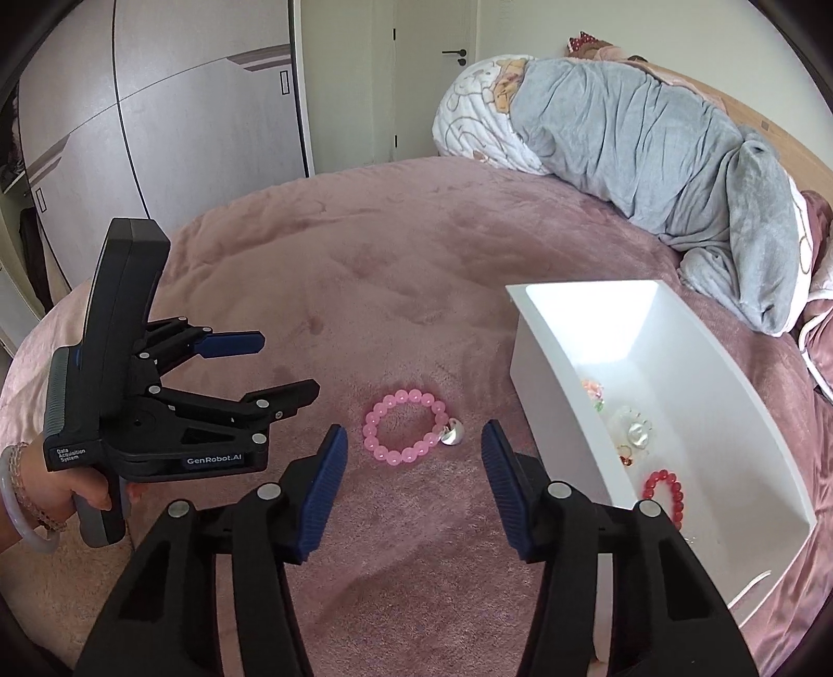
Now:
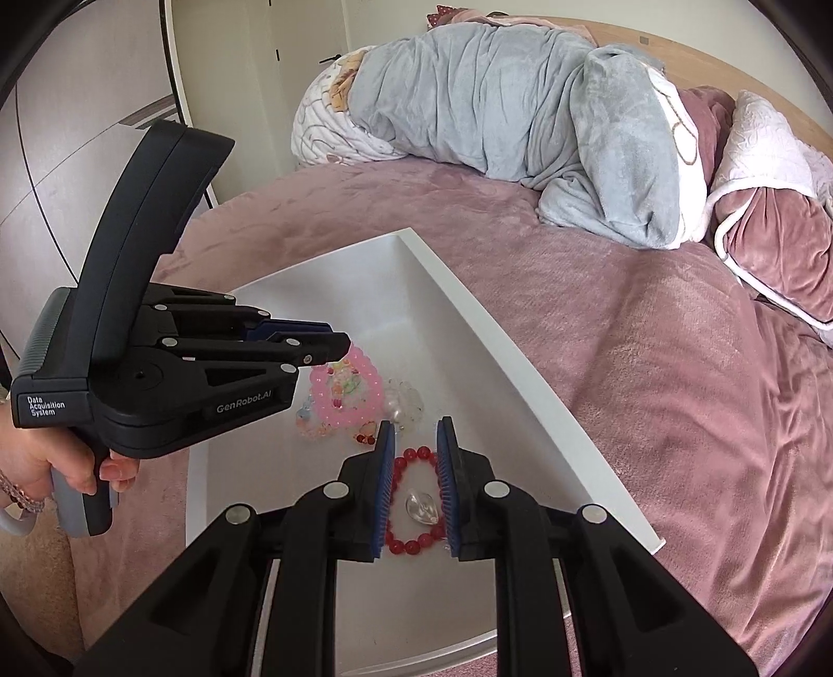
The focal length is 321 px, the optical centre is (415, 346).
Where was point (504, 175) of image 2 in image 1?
[646, 225]
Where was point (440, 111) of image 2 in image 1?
[605, 148]
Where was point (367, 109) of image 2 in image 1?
[531, 120]
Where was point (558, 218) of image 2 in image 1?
[698, 285]
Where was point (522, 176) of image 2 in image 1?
[662, 232]
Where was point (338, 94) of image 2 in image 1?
[505, 95]
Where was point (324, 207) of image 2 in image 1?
[492, 206]
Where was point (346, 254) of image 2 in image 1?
[623, 288]
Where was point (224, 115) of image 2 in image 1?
[330, 79]
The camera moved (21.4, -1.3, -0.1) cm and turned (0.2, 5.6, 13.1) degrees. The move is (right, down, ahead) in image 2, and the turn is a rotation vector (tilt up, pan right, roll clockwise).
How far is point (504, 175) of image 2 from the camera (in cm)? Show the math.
Same point in image 1: (646, 225)
Lens distortion: too large to triangulate
Depth by eye ~ 62.8 cm
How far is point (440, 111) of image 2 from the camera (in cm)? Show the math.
Same point in image 1: (605, 148)
Lens distortion: too large to triangulate
Depth by eye ~ 57.6 cm
